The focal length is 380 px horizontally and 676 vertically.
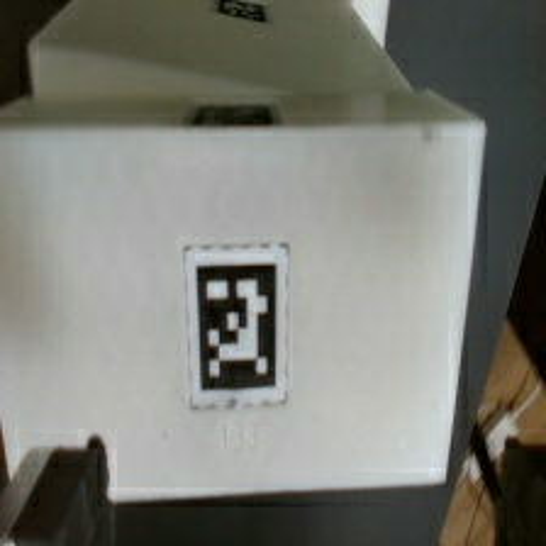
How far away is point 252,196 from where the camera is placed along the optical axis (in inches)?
3.44

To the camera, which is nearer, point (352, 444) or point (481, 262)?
point (352, 444)

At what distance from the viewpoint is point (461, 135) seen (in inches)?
3.46

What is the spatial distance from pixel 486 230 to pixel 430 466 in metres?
0.21

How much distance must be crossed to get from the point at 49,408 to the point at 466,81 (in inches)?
9.98

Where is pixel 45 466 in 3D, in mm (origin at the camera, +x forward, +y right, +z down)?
(67, -41, 19)

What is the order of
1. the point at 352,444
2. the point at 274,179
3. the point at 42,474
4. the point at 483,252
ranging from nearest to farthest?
the point at 42,474
the point at 274,179
the point at 352,444
the point at 483,252

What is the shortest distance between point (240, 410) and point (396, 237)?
0.157 ft

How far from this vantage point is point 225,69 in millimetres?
115

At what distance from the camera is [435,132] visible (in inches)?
3.43

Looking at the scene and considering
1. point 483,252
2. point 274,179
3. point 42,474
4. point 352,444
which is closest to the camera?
point 42,474

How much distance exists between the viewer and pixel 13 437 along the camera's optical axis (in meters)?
0.10

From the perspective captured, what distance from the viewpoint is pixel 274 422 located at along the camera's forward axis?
0.348ft

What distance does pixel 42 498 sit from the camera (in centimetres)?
6.3

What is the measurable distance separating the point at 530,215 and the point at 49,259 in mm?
313

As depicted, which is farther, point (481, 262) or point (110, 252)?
point (481, 262)

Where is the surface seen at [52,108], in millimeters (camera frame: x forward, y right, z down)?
(95, -55, -22)

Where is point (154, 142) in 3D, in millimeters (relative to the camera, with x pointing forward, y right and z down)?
(83, -26, -15)

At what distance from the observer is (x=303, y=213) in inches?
3.53

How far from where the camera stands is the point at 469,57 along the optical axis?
24.7cm

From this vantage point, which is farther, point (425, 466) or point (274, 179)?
point (425, 466)

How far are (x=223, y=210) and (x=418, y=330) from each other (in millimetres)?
54

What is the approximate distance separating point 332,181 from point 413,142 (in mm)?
19
